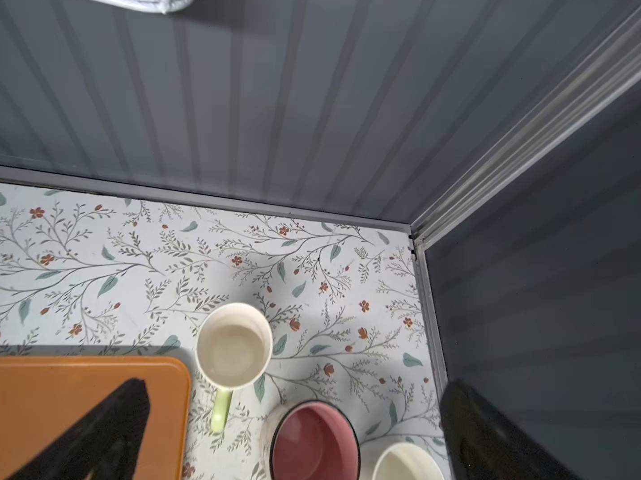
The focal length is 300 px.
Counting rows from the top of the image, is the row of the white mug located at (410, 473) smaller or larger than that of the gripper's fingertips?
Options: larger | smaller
larger
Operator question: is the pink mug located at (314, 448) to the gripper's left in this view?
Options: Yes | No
No
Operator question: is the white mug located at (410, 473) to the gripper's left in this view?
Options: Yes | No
No
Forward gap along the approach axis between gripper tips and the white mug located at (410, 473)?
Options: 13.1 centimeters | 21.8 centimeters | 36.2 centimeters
13.1 centimeters
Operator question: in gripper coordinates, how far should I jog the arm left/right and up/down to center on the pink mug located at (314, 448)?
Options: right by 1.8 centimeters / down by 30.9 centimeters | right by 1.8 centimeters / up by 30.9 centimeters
right by 1.8 centimeters / down by 30.9 centimeters
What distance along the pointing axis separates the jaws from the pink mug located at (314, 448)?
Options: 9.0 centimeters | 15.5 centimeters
15.5 centimeters
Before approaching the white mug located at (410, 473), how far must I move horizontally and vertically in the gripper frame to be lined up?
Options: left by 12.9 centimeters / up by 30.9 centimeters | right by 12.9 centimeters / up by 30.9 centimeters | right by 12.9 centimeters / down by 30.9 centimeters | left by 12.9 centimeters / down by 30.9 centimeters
right by 12.9 centimeters / down by 30.9 centimeters
